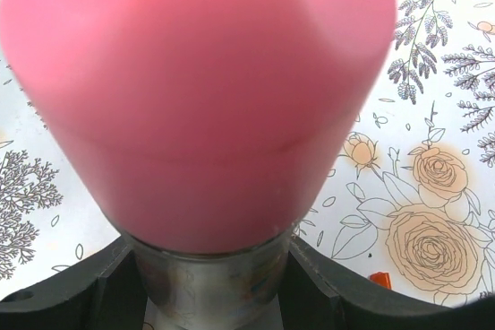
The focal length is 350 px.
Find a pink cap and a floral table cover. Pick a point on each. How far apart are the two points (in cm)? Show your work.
Pink cap: at (200, 95), depth ≈ 4.6 cm
Floral table cover: at (413, 203), depth ≈ 16.2 cm
Difference across the image ≈ 9.6 cm
Depth difference = 16.2 - 4.6 = 11.6 cm
Distance = sqrt(difference across the image^2 + depth difference^2) = sqrt(9.6^2 + 11.6^2) = 15.1 cm
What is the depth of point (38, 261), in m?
0.15
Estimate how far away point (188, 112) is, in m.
0.05
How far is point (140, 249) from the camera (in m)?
0.09
